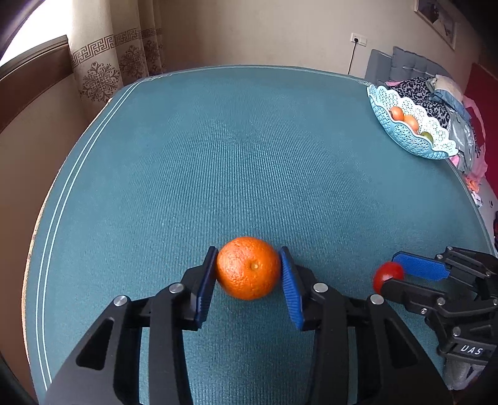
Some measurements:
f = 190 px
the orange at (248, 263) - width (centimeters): 3.5
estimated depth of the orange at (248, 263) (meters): 0.099
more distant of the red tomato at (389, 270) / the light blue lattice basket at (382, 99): light blue lattice basket
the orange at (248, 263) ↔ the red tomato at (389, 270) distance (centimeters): 10.9
